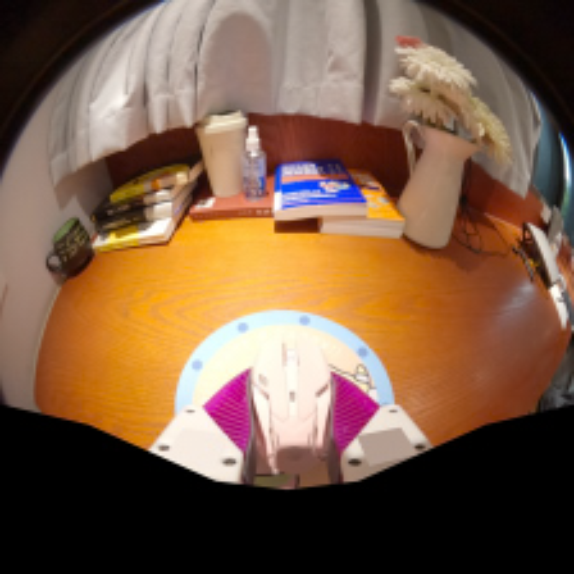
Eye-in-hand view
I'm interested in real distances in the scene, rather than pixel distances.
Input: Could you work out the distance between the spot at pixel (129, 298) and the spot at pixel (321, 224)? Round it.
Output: Somewhere around 32 centimeters.
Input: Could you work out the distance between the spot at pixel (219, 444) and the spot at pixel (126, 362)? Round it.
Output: Somewhere around 22 centimeters.
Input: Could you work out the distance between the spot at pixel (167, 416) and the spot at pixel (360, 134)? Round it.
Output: Somewhere around 59 centimeters.
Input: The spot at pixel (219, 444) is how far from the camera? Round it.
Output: Around 7 centimeters.
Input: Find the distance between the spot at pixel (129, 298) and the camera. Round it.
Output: It's about 27 centimeters away.
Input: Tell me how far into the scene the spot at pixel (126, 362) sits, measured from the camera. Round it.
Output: 21 centimeters, roughly.
